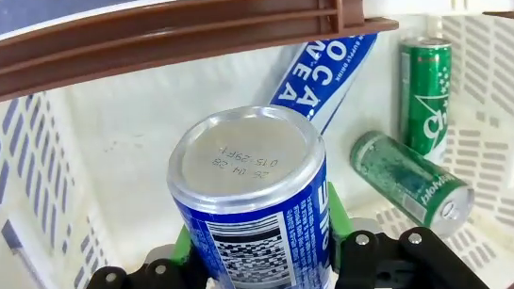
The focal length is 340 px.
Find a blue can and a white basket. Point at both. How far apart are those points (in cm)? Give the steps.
Blue can: at (321, 73), depth ≈ 25.3 cm
White basket: at (34, 243), depth ≈ 14.0 cm
Gap in the image plane ≈ 18.9 cm
Depth gap = 25.3 - 14.0 = 11.3 cm
Straight-line distance = √(gap in the image plane² + depth gap²) = √(18.9² + 11.3²) = 22.0 cm
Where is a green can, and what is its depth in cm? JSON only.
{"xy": [425, 56], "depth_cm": 28.2}
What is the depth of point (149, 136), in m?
0.279
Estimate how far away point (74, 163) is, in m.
0.255
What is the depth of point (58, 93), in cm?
24.1
